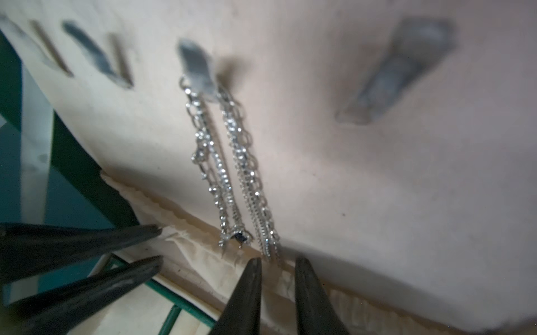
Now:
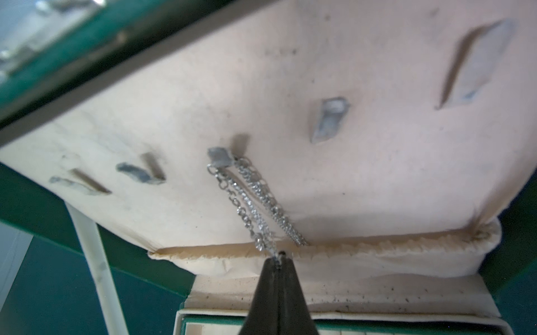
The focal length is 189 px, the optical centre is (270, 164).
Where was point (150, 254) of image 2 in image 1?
[103, 174]
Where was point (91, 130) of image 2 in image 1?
out of view
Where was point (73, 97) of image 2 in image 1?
out of view
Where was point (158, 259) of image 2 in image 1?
[108, 184]
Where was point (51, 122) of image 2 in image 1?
out of view
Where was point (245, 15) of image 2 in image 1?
out of view
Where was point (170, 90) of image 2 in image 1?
out of view
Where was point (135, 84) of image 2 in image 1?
out of view
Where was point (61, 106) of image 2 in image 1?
out of view
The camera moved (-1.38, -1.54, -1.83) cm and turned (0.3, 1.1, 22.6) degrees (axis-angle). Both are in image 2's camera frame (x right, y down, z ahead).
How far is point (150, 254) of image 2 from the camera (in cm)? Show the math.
Same point in image 1: (103, 174)
Lens distortion: small, but non-square pixels can throw off triangulation
Estimated depth ≈ 14.4 cm
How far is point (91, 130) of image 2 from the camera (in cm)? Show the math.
Same point in image 1: out of view, so can't triangulate
Estimated depth ≈ 6.5 cm
